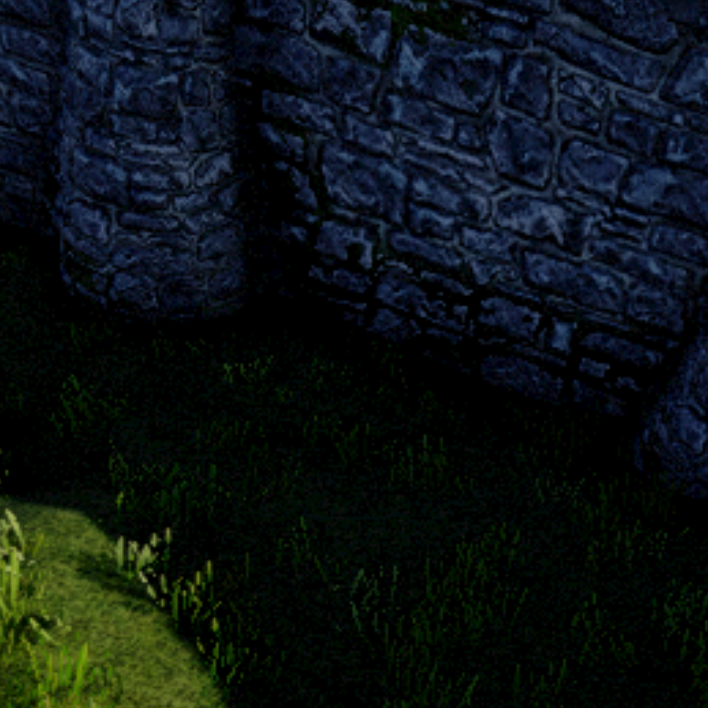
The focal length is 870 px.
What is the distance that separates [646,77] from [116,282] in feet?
22.1

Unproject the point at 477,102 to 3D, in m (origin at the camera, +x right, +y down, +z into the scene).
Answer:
(1.51, -2.79, 10.51)

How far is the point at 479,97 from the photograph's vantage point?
10.5m

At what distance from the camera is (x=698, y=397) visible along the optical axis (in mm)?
9617

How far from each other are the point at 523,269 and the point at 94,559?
6.29 m

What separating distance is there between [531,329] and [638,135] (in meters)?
2.94

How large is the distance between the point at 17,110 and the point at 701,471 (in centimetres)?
1000

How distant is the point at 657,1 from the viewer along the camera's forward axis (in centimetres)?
912

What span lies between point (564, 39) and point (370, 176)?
2.98 m

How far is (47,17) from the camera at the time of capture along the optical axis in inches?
488

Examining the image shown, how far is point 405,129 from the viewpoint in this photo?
1108cm

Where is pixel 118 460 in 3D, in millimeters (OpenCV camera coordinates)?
(-2310, 1180, 9764)

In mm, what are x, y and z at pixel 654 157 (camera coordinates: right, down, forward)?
(3442, -2206, 9884)

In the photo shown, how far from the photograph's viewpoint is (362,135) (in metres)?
11.4

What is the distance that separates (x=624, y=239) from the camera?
10522 millimetres

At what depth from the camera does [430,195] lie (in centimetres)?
1139

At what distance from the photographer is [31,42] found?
1270 centimetres

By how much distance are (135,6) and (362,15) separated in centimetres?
236
